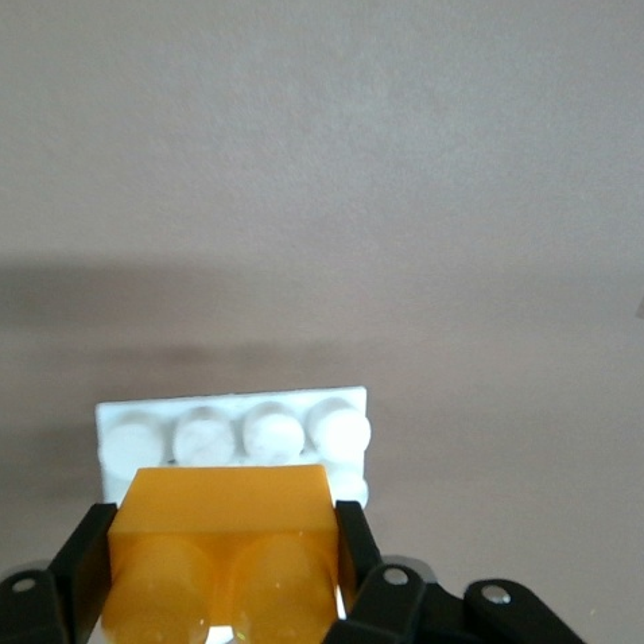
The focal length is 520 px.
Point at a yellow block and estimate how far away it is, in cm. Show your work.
Location: (231, 543)
Endpoints: (111, 554), (337, 554)
Span in pixels = 337 - 111 = 226 px
Actual span ≈ 6.1 cm
Depth = focal length · actual span / span in pixels = 520 · 6.1 / 226 = 14.0 cm
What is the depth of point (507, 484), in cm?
28.4
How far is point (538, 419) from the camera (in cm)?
27.8
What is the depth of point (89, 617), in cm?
13.1
